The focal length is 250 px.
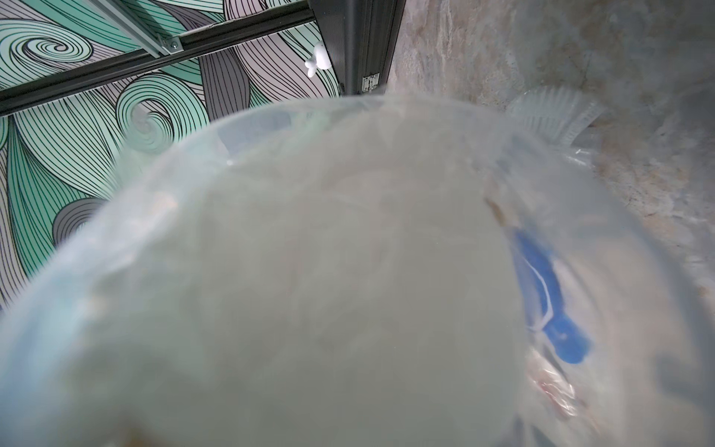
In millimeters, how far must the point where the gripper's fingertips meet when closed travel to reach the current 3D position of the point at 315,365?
27

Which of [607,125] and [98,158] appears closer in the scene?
[607,125]

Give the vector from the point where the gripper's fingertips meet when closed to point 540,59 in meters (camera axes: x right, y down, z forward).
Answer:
(0.100, -0.136, 0.047)

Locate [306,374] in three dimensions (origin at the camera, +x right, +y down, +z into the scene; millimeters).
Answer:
(-19, 47, 82)

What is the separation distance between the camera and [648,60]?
101 mm

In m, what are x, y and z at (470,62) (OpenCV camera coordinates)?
(0.084, -0.116, 0.197)

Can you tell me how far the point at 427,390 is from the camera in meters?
0.105

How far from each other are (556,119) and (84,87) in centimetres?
84.9

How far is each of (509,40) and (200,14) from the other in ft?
2.098

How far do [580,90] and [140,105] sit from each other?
79.3cm

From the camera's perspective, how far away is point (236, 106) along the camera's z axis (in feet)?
2.028

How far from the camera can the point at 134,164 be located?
1.956 ft

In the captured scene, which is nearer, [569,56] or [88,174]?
[569,56]

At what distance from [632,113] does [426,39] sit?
187mm

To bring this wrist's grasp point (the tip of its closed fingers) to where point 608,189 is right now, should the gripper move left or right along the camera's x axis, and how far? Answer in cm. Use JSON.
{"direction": "right", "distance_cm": 12.6}

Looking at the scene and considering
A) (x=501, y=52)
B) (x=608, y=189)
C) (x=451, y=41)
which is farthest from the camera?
(x=451, y=41)

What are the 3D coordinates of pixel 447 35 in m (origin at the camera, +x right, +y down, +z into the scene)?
(0.071, -0.146, 0.212)

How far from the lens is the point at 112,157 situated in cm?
58.5

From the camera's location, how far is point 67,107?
55.1 cm

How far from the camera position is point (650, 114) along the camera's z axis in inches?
4.15

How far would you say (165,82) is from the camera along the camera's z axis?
22.81 inches

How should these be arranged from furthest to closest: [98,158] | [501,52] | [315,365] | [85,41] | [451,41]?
1. [98,158]
2. [85,41]
3. [451,41]
4. [501,52]
5. [315,365]

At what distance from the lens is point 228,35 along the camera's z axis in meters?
0.570

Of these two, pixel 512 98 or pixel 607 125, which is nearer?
pixel 607 125

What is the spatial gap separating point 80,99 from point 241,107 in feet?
1.085

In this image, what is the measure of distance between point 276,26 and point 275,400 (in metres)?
0.713
